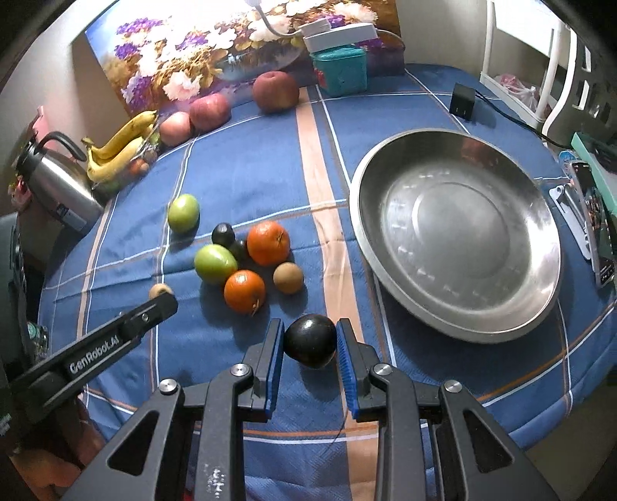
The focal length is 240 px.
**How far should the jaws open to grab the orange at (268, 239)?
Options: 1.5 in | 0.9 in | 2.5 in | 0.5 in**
1.5 in

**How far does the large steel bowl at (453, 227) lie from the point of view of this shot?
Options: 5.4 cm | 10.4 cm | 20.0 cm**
20.0 cm

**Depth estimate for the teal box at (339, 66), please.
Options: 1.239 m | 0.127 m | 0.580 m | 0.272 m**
0.272 m

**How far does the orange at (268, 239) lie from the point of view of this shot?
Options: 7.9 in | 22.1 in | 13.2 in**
7.9 in

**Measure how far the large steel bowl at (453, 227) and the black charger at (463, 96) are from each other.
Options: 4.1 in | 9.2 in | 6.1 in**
9.2 in

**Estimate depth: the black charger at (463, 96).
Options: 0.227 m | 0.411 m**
0.227 m

